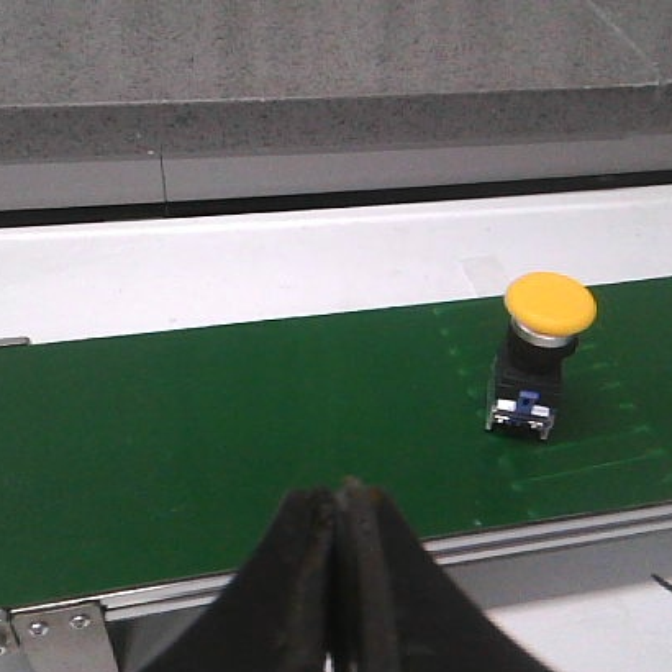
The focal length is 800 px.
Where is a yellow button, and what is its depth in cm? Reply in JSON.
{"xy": [551, 304], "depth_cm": 35.4}
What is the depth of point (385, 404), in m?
0.397
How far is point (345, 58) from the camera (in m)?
0.603
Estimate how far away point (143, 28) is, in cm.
62.1
